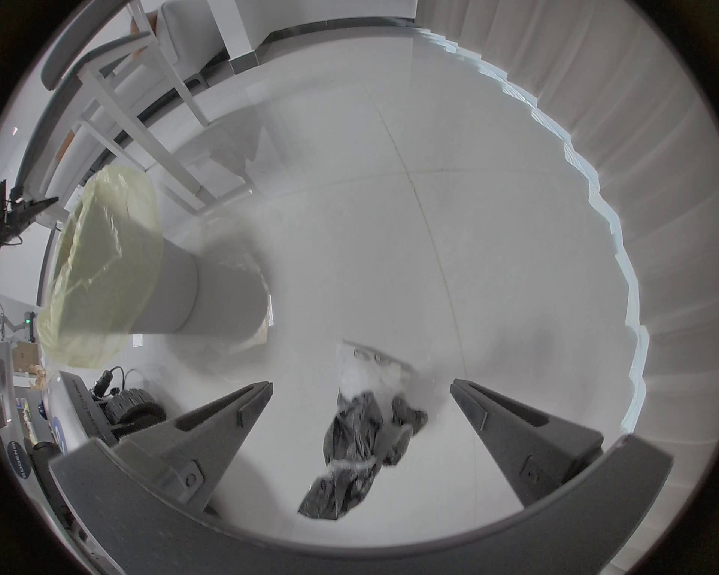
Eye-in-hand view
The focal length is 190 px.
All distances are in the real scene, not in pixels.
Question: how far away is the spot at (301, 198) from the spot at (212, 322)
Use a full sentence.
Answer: Between the spot at (212, 322) and the spot at (301, 198), the distance is 11 inches.

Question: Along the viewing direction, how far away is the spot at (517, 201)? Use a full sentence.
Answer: The image puts the spot at (517, 201) at a depth of 13 inches.

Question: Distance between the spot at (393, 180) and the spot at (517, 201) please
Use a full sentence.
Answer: Measured in 3D, the distance from the spot at (393, 180) to the spot at (517, 201) is 11 inches.

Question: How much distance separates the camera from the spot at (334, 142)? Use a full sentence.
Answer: The distance between the camera and the spot at (334, 142) comes out to 15 inches.

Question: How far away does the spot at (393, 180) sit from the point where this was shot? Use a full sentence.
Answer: The depth of the spot at (393, 180) is 13 inches.

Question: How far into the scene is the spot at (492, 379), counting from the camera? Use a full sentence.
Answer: From where the picture was taken, the spot at (492, 379) is about 10 inches away.

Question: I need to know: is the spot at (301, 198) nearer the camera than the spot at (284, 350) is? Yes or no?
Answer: no

